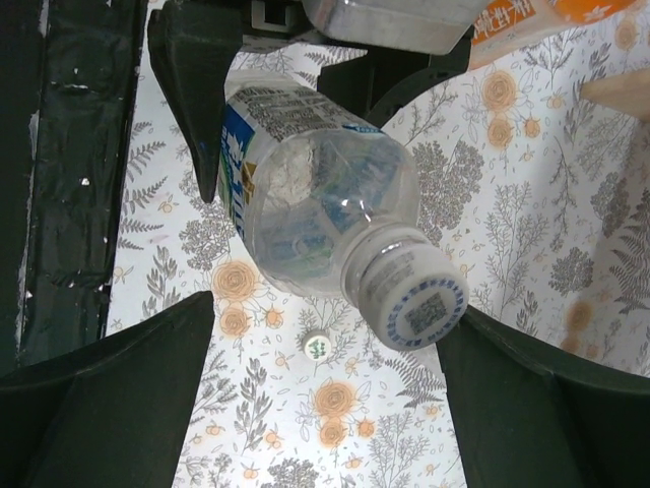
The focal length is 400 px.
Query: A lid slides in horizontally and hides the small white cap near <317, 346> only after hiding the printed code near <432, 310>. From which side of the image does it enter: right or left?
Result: right
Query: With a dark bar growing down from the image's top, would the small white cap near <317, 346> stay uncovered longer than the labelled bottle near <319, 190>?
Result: yes
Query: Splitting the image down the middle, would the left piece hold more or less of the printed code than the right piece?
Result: less
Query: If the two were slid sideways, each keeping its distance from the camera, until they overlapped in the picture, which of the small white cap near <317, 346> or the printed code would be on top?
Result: the printed code
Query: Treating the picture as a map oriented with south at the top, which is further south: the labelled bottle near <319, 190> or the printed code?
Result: the labelled bottle
